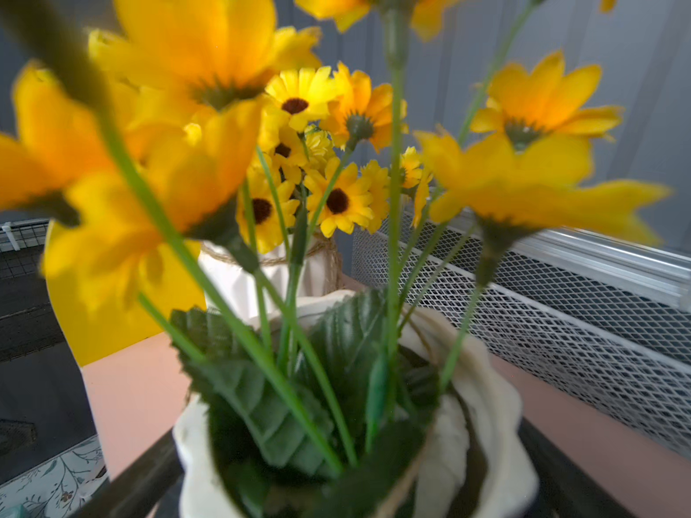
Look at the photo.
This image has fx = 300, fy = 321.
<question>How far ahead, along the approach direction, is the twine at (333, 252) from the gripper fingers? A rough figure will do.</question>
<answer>around 4 inches</answer>
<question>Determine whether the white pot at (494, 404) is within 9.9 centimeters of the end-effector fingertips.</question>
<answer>yes</answer>
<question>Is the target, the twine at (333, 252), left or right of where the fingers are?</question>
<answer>left</answer>
